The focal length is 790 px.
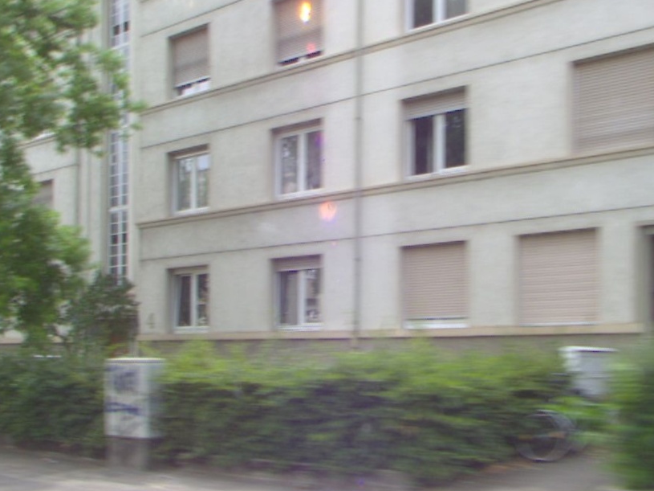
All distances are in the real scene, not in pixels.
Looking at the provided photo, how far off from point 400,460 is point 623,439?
86.9 inches

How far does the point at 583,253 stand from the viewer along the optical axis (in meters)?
14.6

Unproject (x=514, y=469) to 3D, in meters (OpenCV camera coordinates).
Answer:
(2.22, 2.53, 9.02)

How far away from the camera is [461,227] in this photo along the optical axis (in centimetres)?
1605

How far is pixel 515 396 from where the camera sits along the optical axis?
33.2 ft

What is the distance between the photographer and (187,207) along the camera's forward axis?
2199 cm

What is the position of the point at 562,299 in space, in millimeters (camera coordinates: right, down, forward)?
(4444, 966, 14750)

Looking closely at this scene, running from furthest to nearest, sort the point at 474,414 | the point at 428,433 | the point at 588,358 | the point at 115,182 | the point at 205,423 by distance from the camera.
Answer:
the point at 115,182 → the point at 588,358 → the point at 205,423 → the point at 474,414 → the point at 428,433

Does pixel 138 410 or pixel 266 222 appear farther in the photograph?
pixel 266 222

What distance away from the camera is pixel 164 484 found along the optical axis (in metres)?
8.54

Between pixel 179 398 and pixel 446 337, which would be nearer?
pixel 179 398

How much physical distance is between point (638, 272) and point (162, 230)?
12649 millimetres

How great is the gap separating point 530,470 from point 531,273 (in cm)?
667

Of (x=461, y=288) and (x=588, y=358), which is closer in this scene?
(x=588, y=358)

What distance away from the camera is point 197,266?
20849 mm

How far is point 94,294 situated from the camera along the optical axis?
18.8 metres

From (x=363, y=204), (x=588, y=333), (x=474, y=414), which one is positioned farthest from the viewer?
(x=363, y=204)

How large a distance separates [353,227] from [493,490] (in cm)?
1057

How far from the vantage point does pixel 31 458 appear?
10.8 meters

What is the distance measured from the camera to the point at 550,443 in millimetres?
10560

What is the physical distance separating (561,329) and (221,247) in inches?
407

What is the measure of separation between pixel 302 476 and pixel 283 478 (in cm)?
23

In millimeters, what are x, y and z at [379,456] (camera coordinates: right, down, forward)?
(559, 2109, 8041)
